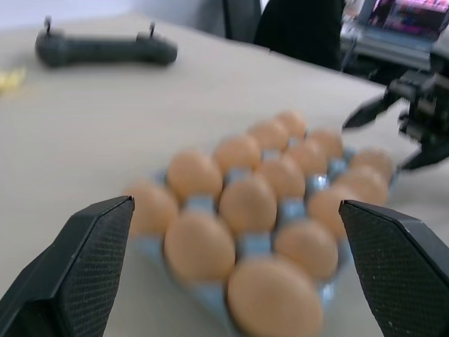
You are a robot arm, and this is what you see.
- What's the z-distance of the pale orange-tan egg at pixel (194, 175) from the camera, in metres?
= 0.232
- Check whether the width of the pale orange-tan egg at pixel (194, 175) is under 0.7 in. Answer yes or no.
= No.
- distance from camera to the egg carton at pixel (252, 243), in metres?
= 0.205
